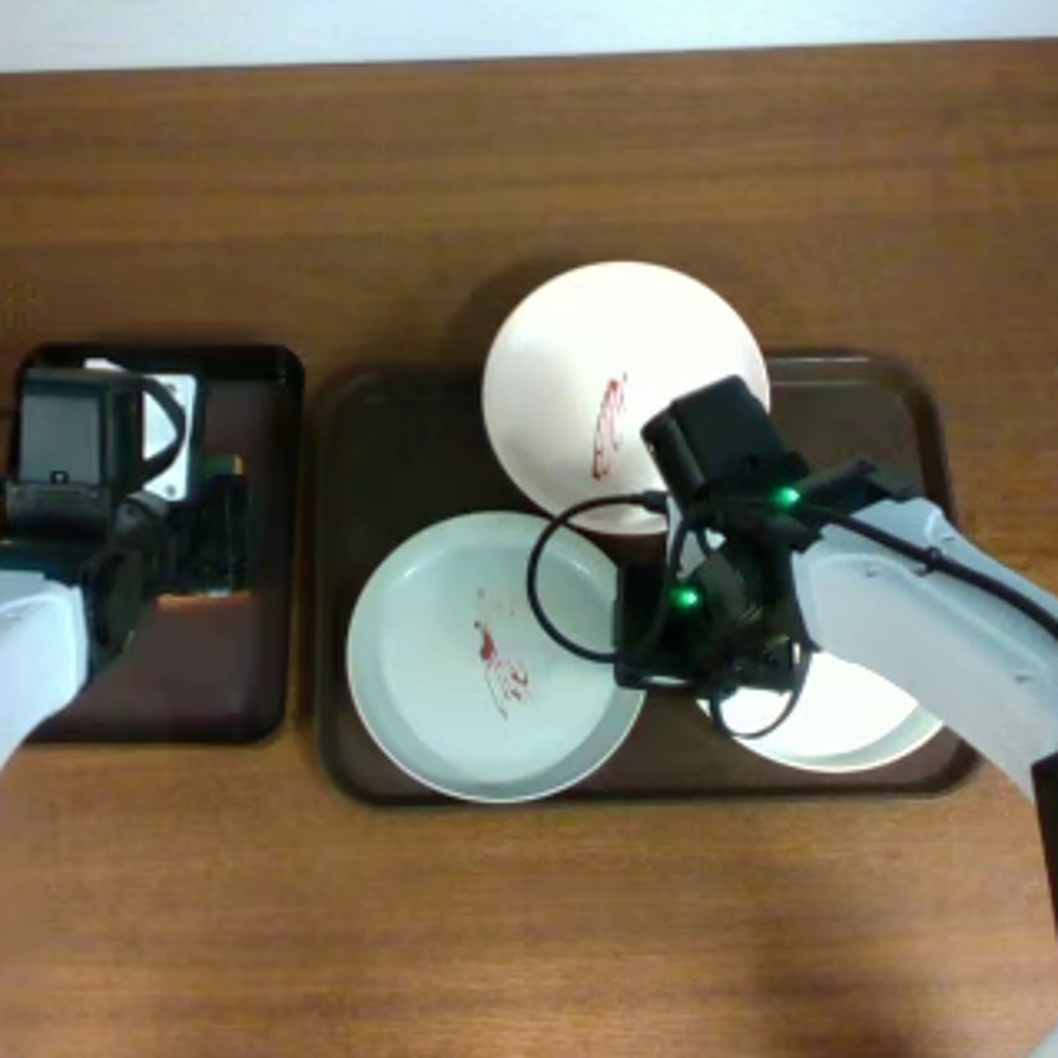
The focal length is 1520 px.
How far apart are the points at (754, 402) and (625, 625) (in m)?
0.149
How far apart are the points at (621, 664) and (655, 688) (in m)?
0.028
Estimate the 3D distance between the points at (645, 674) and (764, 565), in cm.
15.6
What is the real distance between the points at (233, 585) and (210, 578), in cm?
1.4
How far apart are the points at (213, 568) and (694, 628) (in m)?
0.264
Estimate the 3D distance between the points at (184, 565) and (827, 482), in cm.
35.5
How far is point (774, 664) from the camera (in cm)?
83.0
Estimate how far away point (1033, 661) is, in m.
0.523
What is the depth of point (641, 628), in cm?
81.5
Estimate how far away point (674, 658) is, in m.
0.814
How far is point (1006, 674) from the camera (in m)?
0.524
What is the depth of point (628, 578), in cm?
82.3
